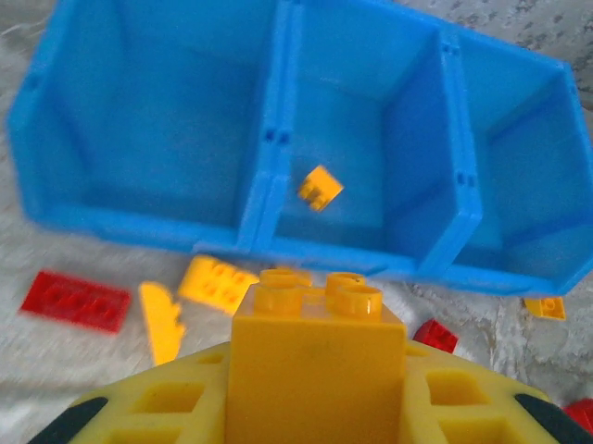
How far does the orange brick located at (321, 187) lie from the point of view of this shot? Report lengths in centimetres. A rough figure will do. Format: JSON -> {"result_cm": 34}
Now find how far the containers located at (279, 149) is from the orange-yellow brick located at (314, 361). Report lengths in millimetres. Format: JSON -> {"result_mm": 194}
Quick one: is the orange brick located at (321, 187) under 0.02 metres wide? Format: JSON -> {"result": false}
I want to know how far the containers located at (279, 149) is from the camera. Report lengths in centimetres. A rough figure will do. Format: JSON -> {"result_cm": 24}
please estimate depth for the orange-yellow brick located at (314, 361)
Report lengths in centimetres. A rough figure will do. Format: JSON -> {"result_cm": 6}
